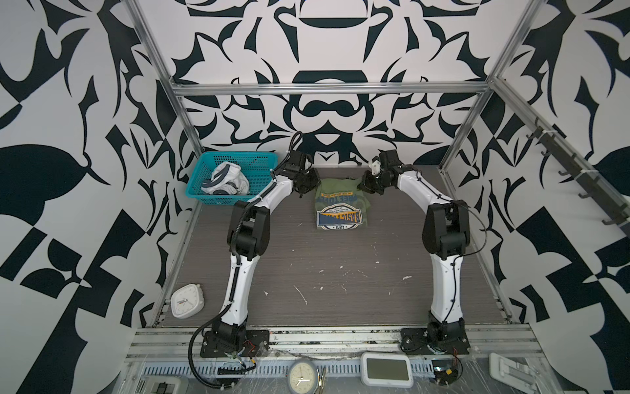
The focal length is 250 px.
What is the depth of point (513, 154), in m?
0.85
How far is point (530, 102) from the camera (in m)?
0.78
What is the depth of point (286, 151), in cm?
120.7
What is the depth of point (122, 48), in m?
0.76
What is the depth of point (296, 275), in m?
0.89
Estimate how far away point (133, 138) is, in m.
0.78
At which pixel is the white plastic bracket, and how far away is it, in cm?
(504, 370), 68.8 cm
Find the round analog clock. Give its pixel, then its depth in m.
(302, 374), 0.669 m
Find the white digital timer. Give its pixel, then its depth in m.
(377, 370), 0.673 m
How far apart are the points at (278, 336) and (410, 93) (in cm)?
100.1
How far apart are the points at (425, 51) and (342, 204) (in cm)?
62.6
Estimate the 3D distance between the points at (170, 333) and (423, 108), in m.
1.23
